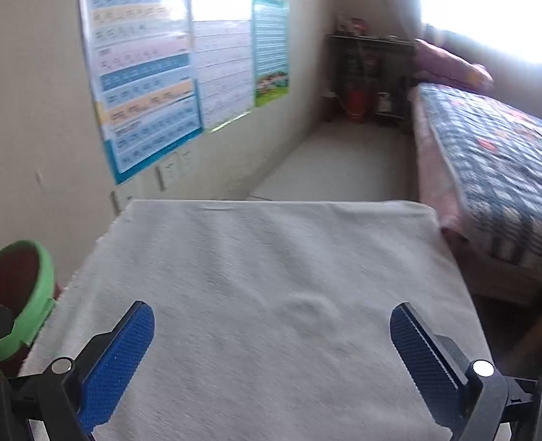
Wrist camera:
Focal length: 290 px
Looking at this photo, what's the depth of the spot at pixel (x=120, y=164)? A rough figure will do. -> 0.69 metres
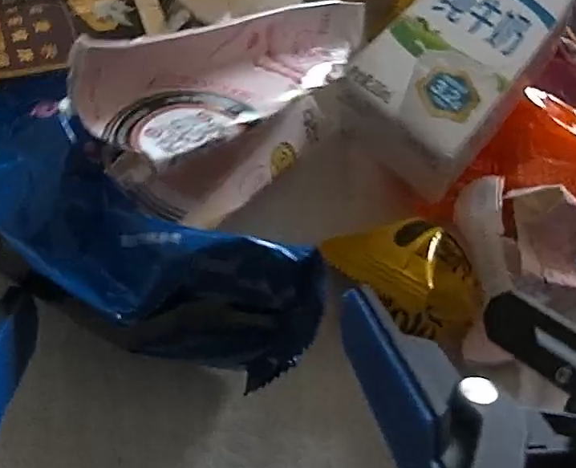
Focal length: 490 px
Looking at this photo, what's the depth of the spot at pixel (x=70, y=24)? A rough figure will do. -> 0.13 metres
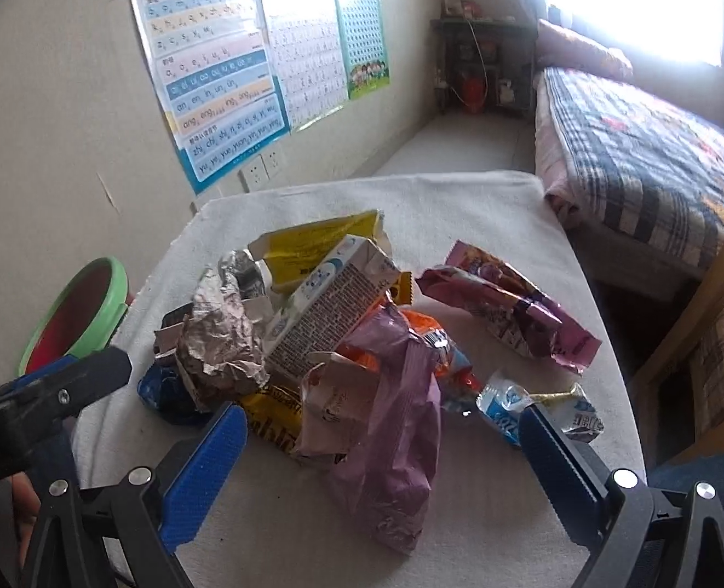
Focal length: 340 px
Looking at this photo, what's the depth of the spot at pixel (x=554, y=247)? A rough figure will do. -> 0.33 metres
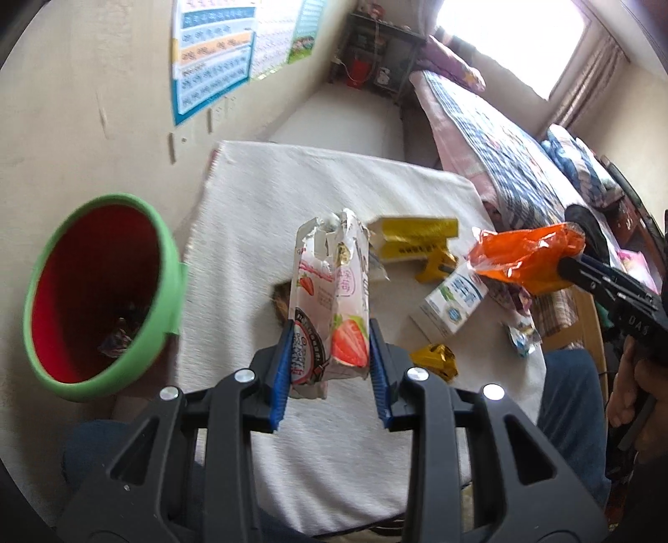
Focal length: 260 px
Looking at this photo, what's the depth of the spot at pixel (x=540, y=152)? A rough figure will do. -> 1.28 metres
